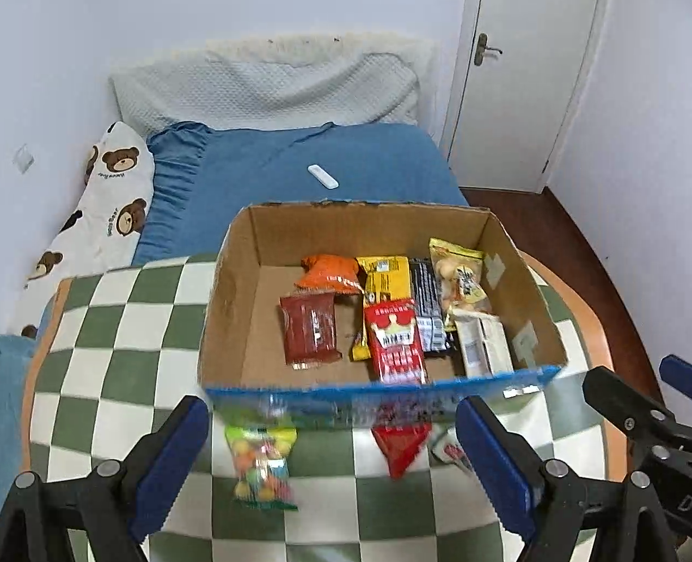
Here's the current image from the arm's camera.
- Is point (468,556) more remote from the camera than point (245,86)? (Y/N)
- N
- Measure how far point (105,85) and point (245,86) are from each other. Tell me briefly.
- approx 2.4 feet
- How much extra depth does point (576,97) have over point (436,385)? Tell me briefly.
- 3.9 feet, approximately.
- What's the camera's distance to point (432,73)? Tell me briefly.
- Looks like 4.6 feet.
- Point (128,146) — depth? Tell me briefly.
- 4.0 feet or so.
